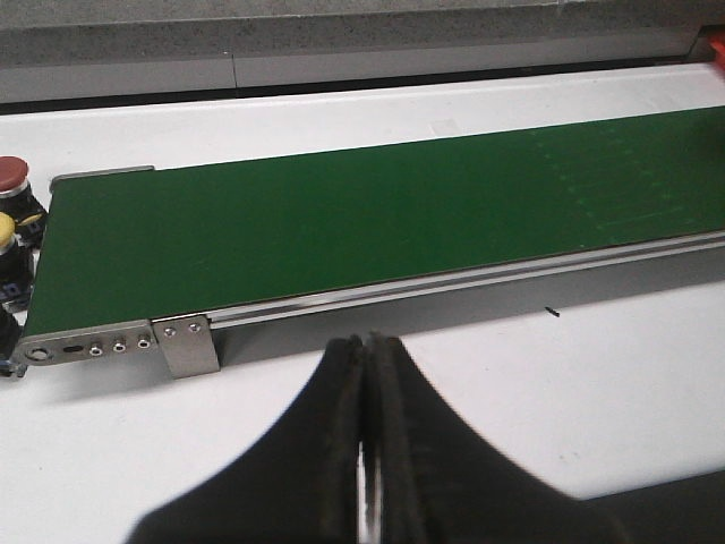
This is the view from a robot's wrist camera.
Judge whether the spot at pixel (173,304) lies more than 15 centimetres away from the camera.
Yep.

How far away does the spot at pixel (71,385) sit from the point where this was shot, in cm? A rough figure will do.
Approximately 39 centimetres.

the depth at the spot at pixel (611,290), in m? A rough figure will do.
Approximately 0.47 metres.

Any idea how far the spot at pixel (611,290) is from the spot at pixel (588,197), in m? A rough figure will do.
Approximately 0.09 metres.

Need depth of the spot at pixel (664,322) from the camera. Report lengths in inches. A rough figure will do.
Approximately 18 inches.

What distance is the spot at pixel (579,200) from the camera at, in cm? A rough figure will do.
Approximately 44 centimetres.

